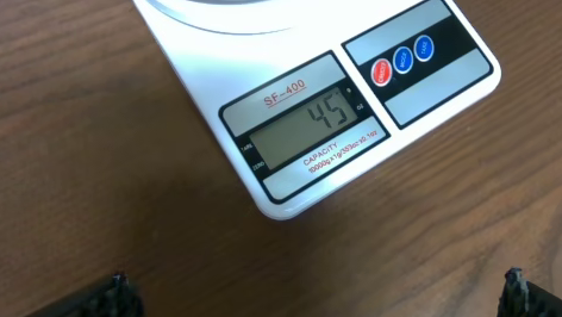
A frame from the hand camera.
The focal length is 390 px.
Q1. The display at column 320, row 117 — real length?
A1. It's 5.0 centimetres long.

Q2. The display at column 320, row 117 — how wide is it in reality?
A2. It's about 1.9 centimetres across.

Q3. The display at column 320, row 117 is how far from the camera?
A3. Estimated at 19.1 centimetres.

